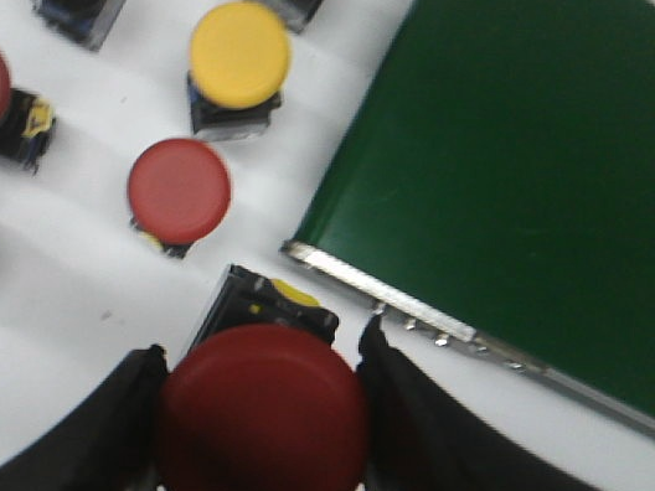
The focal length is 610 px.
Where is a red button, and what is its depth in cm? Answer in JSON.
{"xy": [179, 184], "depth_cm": 22.2}
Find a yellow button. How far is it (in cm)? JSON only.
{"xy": [240, 48], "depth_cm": 22.7}
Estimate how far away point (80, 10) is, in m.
0.26
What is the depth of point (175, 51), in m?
0.30
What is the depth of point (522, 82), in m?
0.24
